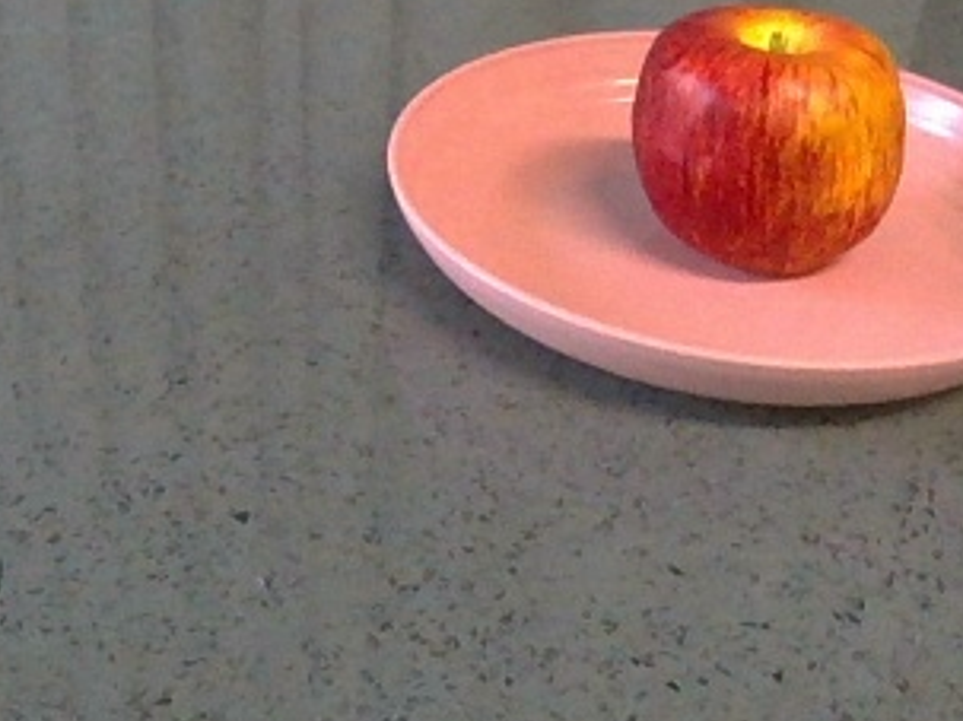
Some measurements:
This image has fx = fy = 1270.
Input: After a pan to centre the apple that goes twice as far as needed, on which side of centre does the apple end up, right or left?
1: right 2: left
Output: 2: left
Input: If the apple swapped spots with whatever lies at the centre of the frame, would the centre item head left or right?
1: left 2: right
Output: 2: right
